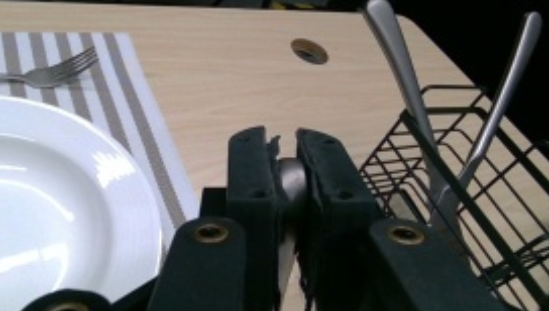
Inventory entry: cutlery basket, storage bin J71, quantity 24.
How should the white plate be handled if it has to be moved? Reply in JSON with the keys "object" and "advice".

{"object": "white plate", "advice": "Hold it firmly by the rim, keep it level and set it down gently so it does not chip or break."}

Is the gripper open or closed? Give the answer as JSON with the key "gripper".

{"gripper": "closed"}

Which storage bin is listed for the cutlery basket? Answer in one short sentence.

The cutlery basket is listed in storage bin J71.

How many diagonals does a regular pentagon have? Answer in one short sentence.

A regular pentagon has five diagonals.

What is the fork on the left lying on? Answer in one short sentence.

The fork is lying on a striped placemat.

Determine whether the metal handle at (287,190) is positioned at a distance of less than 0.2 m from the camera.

Yes

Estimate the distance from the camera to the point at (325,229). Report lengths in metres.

Close to 0.080 m.

